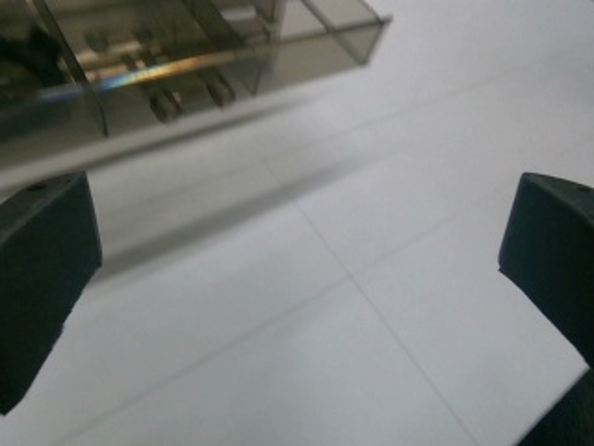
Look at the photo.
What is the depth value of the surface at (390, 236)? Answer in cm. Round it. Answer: 25 centimetres
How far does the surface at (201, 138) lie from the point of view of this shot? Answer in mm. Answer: 258 millimetres
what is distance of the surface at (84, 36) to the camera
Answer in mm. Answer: 207 millimetres
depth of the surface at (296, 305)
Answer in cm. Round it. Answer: 21 centimetres
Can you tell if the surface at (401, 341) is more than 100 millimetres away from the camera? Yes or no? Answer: Yes
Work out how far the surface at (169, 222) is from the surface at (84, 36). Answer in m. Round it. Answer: 0.11 metres
